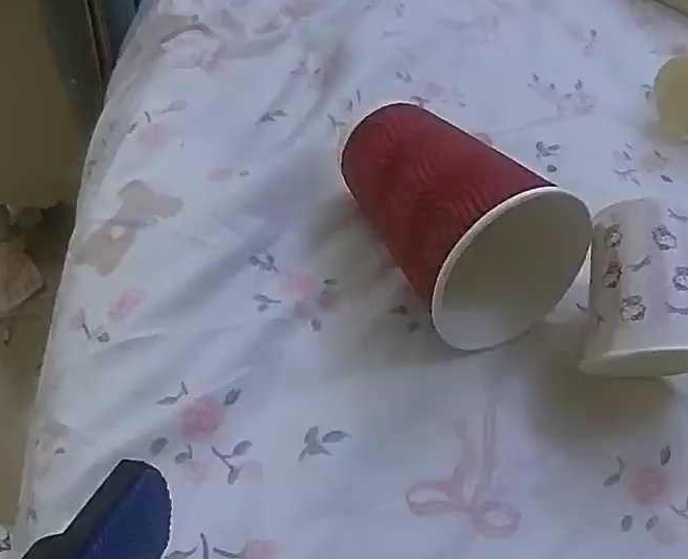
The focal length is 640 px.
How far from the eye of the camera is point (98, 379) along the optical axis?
270 mm

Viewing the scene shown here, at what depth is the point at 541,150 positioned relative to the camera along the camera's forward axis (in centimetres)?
40.6

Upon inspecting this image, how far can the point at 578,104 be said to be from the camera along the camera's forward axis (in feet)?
1.45

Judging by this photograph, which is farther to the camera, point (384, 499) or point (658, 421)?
point (658, 421)

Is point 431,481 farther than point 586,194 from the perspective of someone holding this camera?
No

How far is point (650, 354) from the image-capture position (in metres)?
0.24

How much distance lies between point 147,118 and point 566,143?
0.918ft

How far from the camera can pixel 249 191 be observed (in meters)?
0.35

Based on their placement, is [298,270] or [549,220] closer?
[549,220]

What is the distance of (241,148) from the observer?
1.251 feet

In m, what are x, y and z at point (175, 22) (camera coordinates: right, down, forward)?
(-0.143, -0.207, 0.485)

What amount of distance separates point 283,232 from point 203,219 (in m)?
0.04

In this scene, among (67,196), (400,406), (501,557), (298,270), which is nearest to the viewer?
(501,557)

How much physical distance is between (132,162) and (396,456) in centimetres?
23.5

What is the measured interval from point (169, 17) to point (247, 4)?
0.222 feet

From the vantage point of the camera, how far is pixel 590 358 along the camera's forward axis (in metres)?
0.26

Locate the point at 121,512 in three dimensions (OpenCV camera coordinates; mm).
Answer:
(-37, 37, 96)

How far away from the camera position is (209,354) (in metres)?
0.29

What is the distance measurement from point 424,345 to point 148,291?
0.14m

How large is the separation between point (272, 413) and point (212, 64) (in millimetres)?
281

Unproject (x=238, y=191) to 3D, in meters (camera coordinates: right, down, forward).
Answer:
(-0.059, -0.048, 0.351)

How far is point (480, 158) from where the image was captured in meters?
0.28

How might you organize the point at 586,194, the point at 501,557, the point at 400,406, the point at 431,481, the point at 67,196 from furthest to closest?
the point at 67,196 > the point at 586,194 > the point at 400,406 > the point at 431,481 > the point at 501,557
